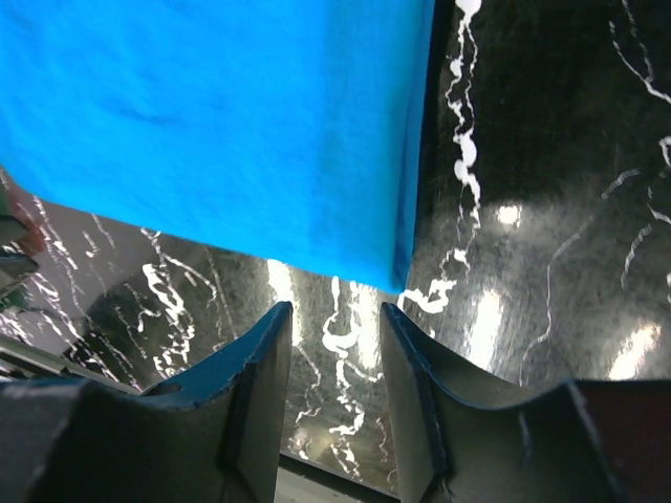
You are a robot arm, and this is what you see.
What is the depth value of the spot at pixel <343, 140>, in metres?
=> 0.132 meters or so.
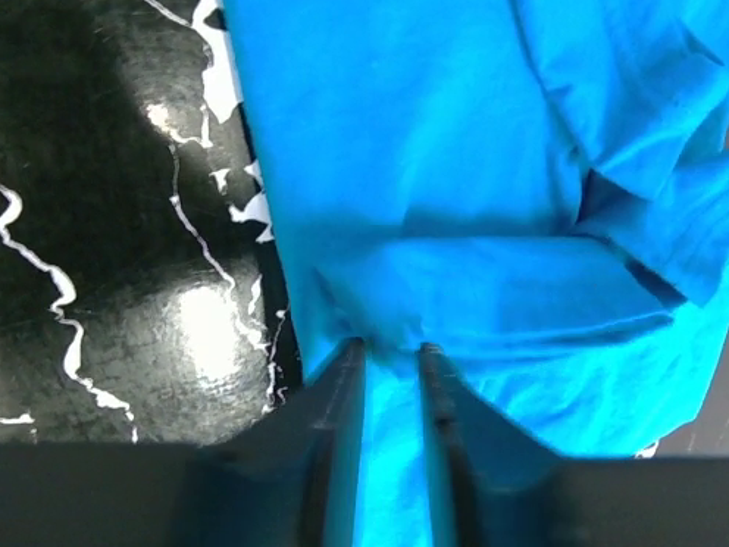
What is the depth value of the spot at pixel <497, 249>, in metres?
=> 0.190 meters or so.
